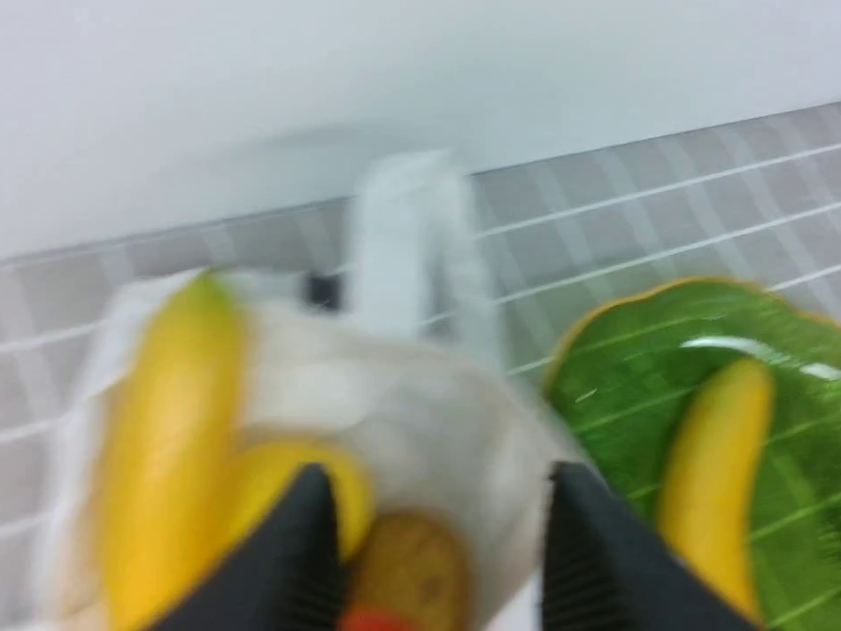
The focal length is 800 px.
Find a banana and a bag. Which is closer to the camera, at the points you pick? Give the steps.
Banana: at (717, 446), depth ≈ 37.9 cm
Bag: at (458, 442), depth ≈ 30.6 cm
Compare the depths: 30.6 < 37.9
Closer to the camera: bag
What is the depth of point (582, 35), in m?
0.374
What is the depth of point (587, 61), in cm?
39.9
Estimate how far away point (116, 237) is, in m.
0.388
